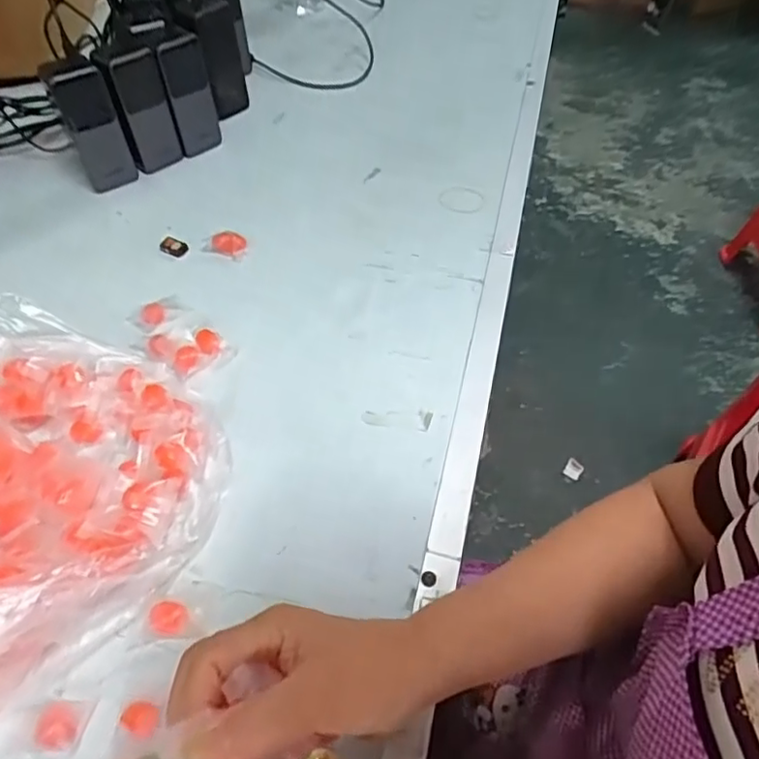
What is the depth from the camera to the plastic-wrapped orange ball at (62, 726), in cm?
33.2
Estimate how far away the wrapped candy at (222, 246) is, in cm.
59.8
